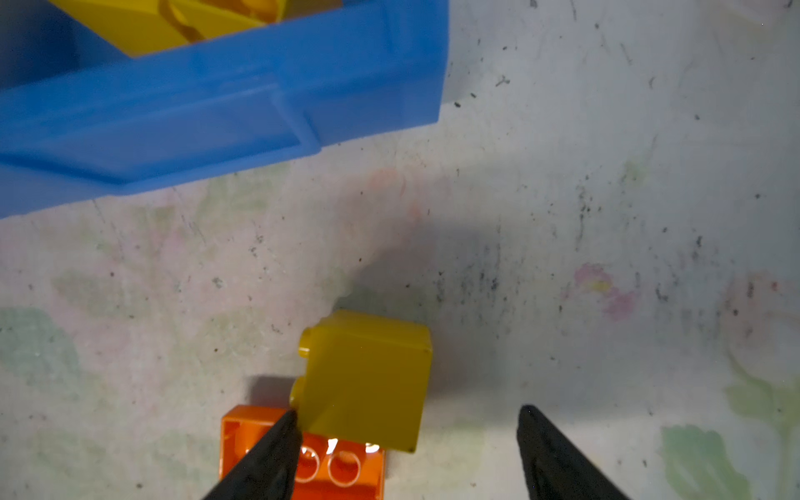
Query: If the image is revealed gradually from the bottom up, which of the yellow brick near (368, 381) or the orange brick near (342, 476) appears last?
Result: the yellow brick
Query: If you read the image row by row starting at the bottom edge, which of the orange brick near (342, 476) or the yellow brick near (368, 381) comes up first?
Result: the orange brick
